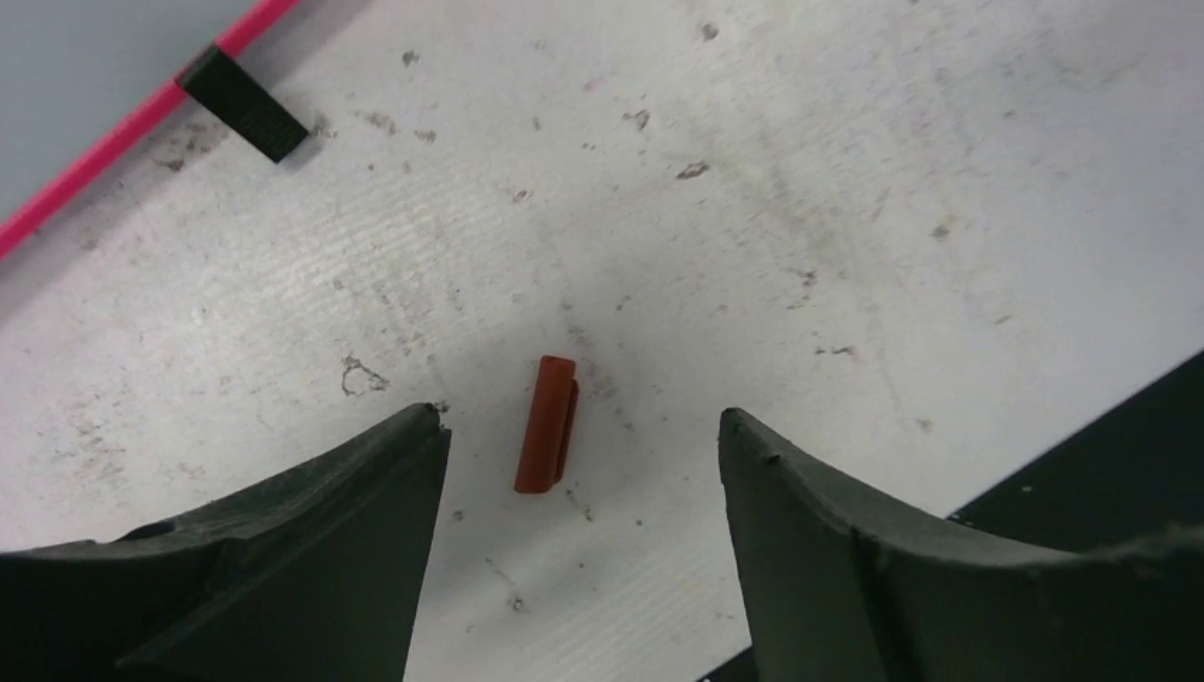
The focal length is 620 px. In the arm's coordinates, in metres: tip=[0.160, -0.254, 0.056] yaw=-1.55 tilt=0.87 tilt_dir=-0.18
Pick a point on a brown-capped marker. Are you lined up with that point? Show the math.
Brown-capped marker: pixel (554, 401)
Where the gripper would land, going straight down: (552, 398)
Offset right in the image ≈ 0.001 m
Offset up in the image ≈ -0.001 m
Image right, in the arm's axes = (cos(yaw), sin(yaw)) = (cos(-1.55), sin(-1.55)) = (0.021, -1.000)
Image up, in the arm's axes = (-sin(yaw), cos(yaw)) = (1.000, 0.021)
Move = offset right * image right + offset up * image up = 0.001 * (0.021, -1.000) + (-0.001) * (1.000, 0.021) = (-0.001, -0.001) m
Goal = tip + move = (0.160, -0.254) + (-0.001, -0.001) = (0.159, -0.255) m
Distance to move = sqrt((-0.001)^2 + (-0.001)^2) = 0.001 m
Lined up (within 0.02 m)? 0.001 < 0.02, so yes
